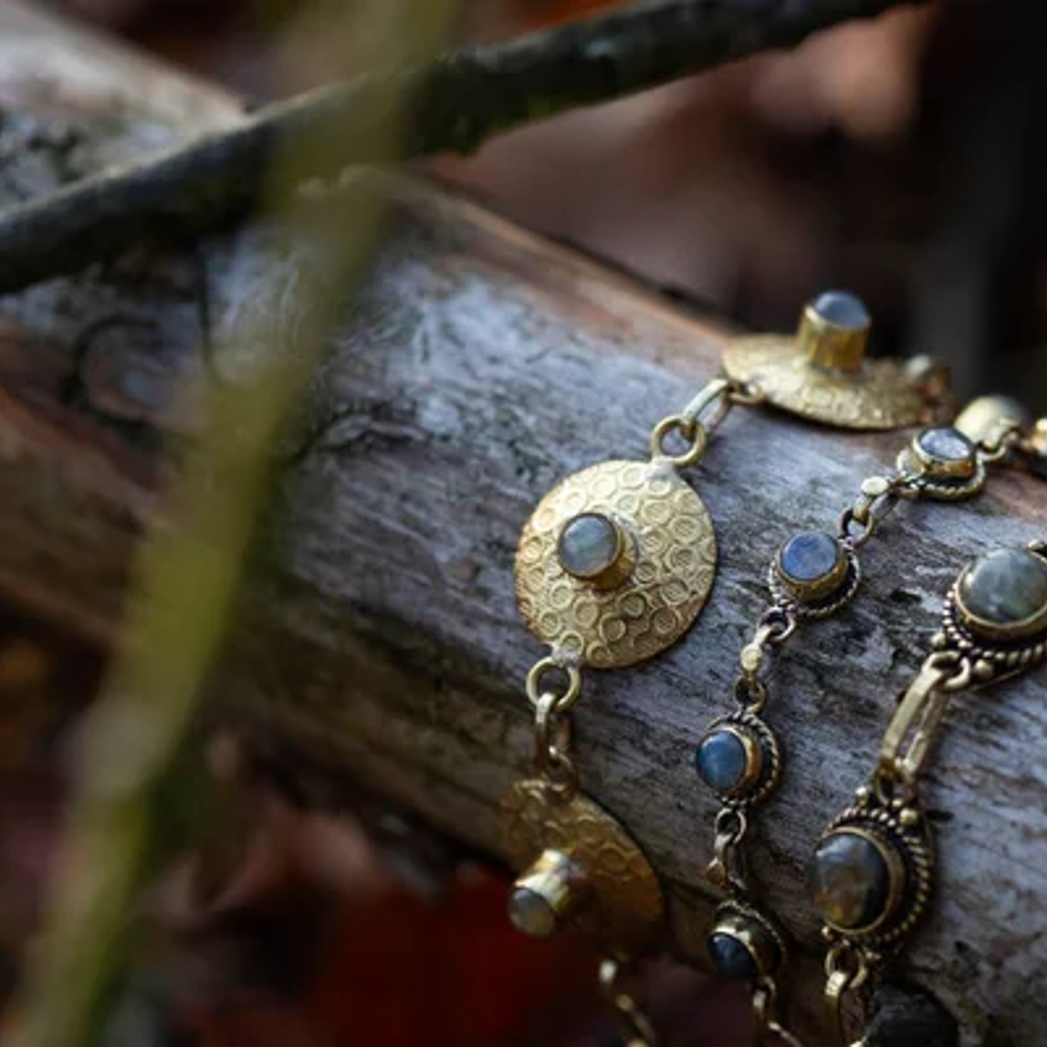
The camera is separated from the metal chain at (553, 723) by 9.9 inches.
The distance between the lens and the gold bar link at (920, 715) is 9.2 inches.
The estimated depth of the round gold pendant at (836, 370) from the camera is 10.7 inches.
Measured in 3D, the distance from the round gold pendant at (836, 370) to the surface at (540, 577) is 1.7 inches.
The real-world distance between the gold bar link at (920, 715) and the labradorite stone at (1009, 587) is approximately 0.6 inches.
From where the picture was taken, the surface at (30, 349) is about 11.6 inches away.
The surface at (540, 577) has a depth from the camera of 10.0 inches.
As the crow flies, the surface at (30, 349) to the metal chain at (553, 723) is 3.6 inches.
